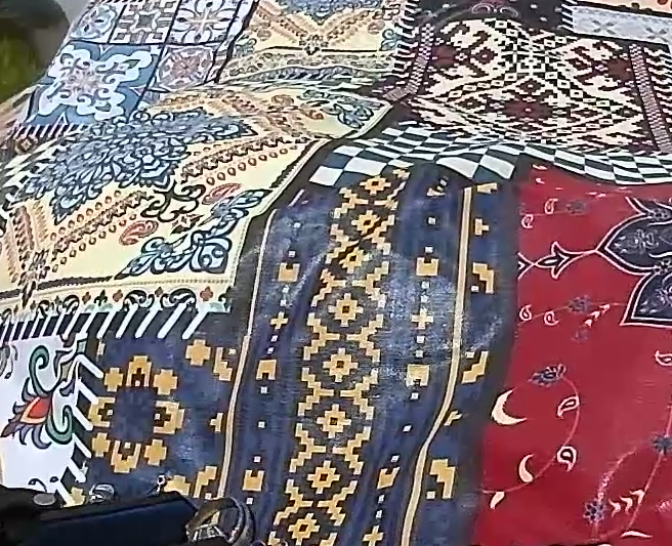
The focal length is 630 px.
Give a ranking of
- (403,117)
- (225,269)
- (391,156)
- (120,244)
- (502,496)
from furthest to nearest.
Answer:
(403,117), (391,156), (120,244), (225,269), (502,496)

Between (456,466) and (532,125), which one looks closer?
(456,466)

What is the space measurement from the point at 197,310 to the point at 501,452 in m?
0.121

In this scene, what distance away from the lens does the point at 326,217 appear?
0.226 meters

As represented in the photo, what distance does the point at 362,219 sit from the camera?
0.734 ft

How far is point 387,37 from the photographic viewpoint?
21.70 inches

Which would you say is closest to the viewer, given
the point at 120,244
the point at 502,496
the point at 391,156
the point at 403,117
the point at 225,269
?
the point at 502,496

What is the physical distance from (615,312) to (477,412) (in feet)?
0.155

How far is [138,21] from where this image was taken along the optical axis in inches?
25.28

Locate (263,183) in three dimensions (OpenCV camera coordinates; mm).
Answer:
(-30, -38, 264)

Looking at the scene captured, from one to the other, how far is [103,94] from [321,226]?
46.1cm

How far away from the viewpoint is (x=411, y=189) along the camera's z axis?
22.1 centimetres

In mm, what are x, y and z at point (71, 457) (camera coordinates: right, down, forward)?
(-102, 66, 220)

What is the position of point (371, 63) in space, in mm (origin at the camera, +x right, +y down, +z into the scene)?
(28, -187, 537)

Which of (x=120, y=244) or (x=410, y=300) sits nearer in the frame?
(x=410, y=300)

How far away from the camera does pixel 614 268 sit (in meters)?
0.175

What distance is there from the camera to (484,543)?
0.132 meters

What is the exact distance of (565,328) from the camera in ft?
0.562

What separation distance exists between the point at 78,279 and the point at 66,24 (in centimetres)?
171.7

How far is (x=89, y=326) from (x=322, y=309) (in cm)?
9.8

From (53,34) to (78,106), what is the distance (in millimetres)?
1351

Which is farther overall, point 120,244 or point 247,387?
point 120,244

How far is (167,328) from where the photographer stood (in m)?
0.223
